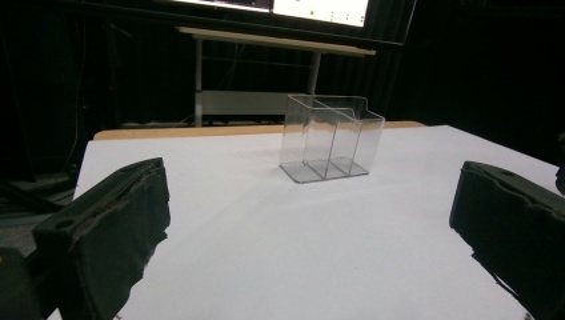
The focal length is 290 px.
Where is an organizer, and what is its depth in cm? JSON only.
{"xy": [332, 127], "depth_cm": 36.4}
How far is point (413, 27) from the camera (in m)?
1.486
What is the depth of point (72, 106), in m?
1.261
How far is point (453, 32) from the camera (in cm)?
144.7
